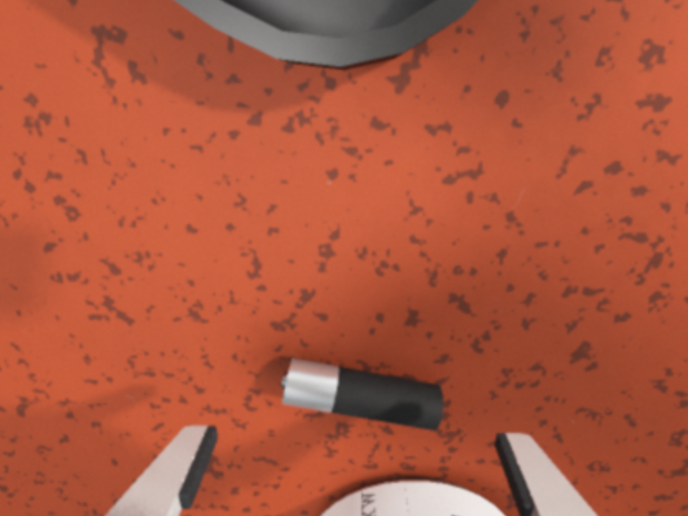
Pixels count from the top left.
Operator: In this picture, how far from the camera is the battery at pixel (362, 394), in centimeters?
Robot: From the viewpoint of this photo, the battery at pixel (362, 394) is 12.5 centimeters away.
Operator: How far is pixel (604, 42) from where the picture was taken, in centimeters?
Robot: From where the picture was taken, pixel (604, 42) is about 9.5 centimeters away.
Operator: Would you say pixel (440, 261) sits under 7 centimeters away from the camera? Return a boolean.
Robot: false
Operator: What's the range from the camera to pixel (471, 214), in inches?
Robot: Pixel (471, 214) is at a depth of 4.5 inches.
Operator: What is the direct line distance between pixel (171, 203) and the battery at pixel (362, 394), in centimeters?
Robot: The distance separating pixel (171, 203) and the battery at pixel (362, 394) is roughly 8.0 centimeters.
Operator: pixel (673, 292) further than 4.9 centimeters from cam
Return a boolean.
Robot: true
